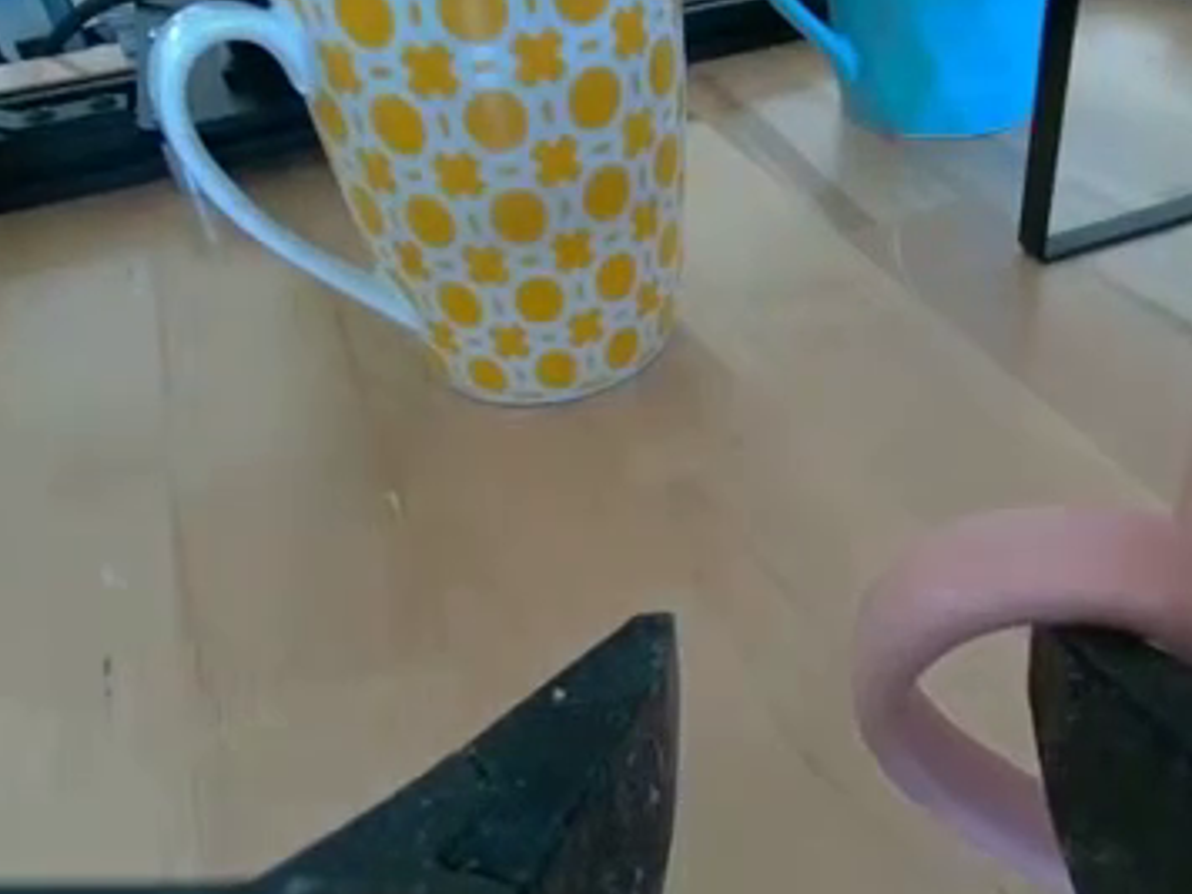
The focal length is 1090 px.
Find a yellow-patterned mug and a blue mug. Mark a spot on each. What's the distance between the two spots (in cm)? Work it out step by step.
Yellow-patterned mug: pixel (470, 25), depth ≈ 19.9 cm
Blue mug: pixel (925, 41), depth ≈ 35.0 cm
Difference in the image plane ≈ 12.5 cm
Depth difference = 35.0 - 19.9 = 15.1 cm
Straight-line distance = sqrt(difference in the image plane^2 + depth difference^2) = sqrt(12.5^2 + 15.1^2) = 19.6 cm
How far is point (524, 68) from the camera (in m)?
0.206
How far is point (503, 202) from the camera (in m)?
0.223
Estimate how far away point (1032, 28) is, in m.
0.352
